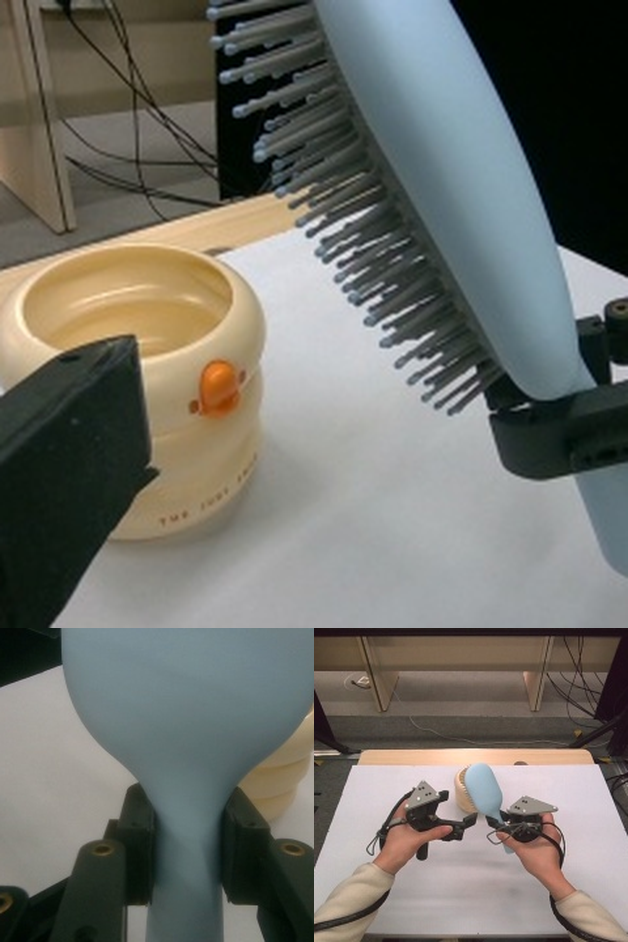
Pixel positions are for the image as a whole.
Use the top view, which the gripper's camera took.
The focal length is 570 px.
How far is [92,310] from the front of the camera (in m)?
0.266

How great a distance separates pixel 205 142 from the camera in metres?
2.041

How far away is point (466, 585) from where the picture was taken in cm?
24.9

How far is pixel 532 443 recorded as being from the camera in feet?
0.477

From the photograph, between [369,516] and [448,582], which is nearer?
[448,582]

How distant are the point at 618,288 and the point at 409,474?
29.1 centimetres

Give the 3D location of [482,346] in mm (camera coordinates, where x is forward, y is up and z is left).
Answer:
(126, -7, -38)

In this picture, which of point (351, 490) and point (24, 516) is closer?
point (24, 516)

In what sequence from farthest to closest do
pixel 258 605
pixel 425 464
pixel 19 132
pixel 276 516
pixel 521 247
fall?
pixel 19 132
pixel 425 464
pixel 276 516
pixel 258 605
pixel 521 247

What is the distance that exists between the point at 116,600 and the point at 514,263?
0.216 meters

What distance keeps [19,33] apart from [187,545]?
1.566 m

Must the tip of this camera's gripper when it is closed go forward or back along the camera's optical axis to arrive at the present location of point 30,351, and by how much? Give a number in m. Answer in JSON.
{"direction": "forward", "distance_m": 0.095}

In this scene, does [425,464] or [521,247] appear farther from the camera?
[425,464]

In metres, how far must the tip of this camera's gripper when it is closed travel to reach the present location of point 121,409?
0.056

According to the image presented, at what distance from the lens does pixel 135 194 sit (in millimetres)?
2011

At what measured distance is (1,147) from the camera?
1893 mm

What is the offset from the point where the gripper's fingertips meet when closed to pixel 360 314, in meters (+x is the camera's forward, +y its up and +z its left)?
(0.295, 0.007, -0.013)

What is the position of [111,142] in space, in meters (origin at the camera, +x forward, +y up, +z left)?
(2.201, 0.642, 0.750)

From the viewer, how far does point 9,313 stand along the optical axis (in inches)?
8.76

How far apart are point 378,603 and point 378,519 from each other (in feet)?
0.135

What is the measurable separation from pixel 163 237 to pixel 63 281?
0.885ft

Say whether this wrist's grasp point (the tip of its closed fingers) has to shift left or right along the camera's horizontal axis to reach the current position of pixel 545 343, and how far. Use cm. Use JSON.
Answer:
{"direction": "right", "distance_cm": 2.8}

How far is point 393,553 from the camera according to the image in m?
0.260

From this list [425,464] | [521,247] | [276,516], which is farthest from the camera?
[425,464]

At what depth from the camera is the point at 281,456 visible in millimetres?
301

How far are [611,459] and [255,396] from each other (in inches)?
5.97

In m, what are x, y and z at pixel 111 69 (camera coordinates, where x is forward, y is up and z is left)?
(1.631, 0.680, 0.557)
